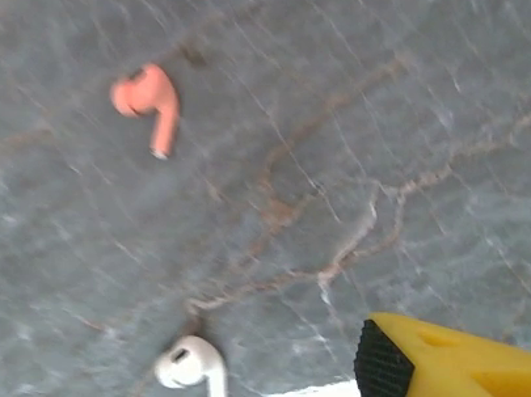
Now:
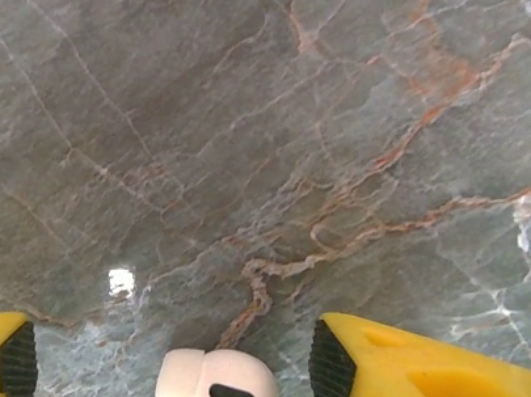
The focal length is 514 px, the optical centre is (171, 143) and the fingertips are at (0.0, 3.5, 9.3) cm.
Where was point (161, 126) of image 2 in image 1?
[150, 227]
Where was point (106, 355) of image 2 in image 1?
[116, 348]
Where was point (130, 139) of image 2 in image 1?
[135, 233]
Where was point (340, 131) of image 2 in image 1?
[230, 235]
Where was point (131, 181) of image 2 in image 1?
[134, 253]
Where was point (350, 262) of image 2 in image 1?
[238, 303]
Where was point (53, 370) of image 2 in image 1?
[88, 355]
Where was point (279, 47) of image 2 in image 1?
[202, 194]
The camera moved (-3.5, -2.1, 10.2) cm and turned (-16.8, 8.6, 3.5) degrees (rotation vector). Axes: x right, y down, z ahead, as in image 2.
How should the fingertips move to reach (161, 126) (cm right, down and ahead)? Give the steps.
Match in image 1: (150, 227)
Lens distortion: small
Without the rotation = (150, 227) rotated by (16.8, -8.6, -3.5) degrees = (72, 79)
Shift in x = 72 - 161 = -89 px
Pixels from centre = 72 - 171 = -99 px
Depth = (focal length * move right - pixels from centre * move ahead) / shift = (514 * (-3.5) - (-99) * 10.2) / (-89) = (-1799 - (-1009.8)) / (-89) = -789.2 / (-89) = 8.9 cm
Right of the camera = (x - centre x) * depth / focal length = (161 - 171) * 8.9 / 514 = -0.2 cm
Down from the camera = (y - centre y) * depth / focal length = (126 - 143) * 8.9 / 514 = -0.3 cm
Offset = (right, down, depth) - fingertips = (-0.2, -0.3, 8.9) - (0.0, 3.5, 9.3) = (-0.2, -3.8, -0.4) cm
Is that point where the fingertips would close? no
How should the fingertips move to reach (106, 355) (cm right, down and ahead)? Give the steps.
Match in image 1: (116, 348)
Lens distortion: small
Without the rotation = (116, 348) rotated by (16.8, -8.6, -3.5) degrees = (50, 195)
Shift in y = 195 - 355 = -160 px
Pixels from centre = 195 - 143 = 52 px
Depth = (focal length * move down - pixels from centre * move ahead) / shift = (514 * (-2.1) - 52 * 10.2) / (-160) = (-1079.4 - 530.4) / (-160) = -1609.8 / (-160) = 10.1 cm
Right of the camera = (x - centre x) * depth / focal length = (106 - 171) * 10.1 / 514 = -1.3 cm
Down from the camera = (y - centre y) * depth / focal length = (355 - 143) * 10.1 / 514 = 4.2 cm
Offset = (right, down, depth) - fingertips = (-1.3, 4.2, 10.1) - (0.0, 3.5, 9.3) = (-1.3, 0.7, 0.8) cm
Is that point where the fingertips would close? yes
